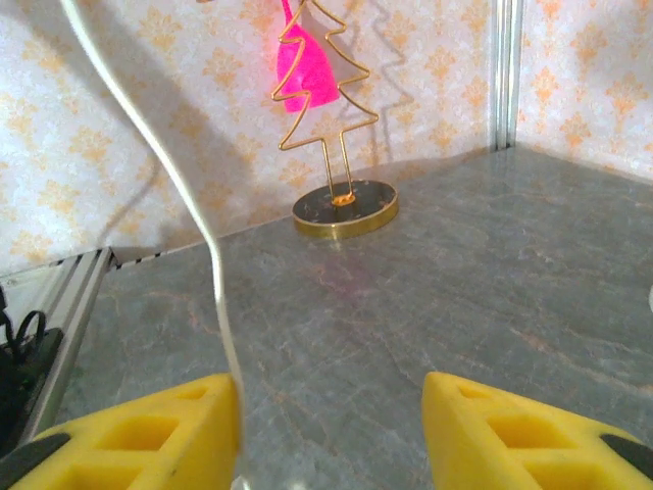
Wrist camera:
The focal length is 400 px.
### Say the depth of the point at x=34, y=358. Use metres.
0.390 metres

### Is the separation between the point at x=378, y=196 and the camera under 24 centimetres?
nope

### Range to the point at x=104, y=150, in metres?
0.582 metres

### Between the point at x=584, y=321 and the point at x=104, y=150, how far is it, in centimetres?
63.2 centimetres

